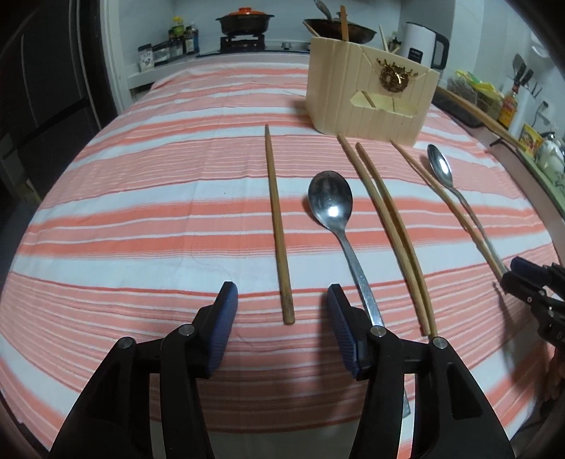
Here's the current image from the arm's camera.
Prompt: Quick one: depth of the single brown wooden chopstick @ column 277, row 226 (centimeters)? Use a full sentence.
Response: Seen from the camera, the single brown wooden chopstick @ column 277, row 226 lies at a depth of 15.5 centimeters.

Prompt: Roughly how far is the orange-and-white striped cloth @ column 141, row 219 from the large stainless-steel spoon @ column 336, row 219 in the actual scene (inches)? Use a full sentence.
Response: Measured point to point, the orange-and-white striped cloth @ column 141, row 219 and the large stainless-steel spoon @ column 336, row 219 are 6.1 inches apart.

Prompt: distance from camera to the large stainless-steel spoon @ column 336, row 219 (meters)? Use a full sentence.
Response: Seen from the camera, the large stainless-steel spoon @ column 336, row 219 lies at a depth of 0.153 meters.

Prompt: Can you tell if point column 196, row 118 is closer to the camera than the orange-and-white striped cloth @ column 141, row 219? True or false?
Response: False

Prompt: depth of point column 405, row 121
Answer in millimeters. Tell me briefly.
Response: Point column 405, row 121 is at a depth of 229 millimeters.

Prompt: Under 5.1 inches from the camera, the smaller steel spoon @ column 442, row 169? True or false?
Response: False

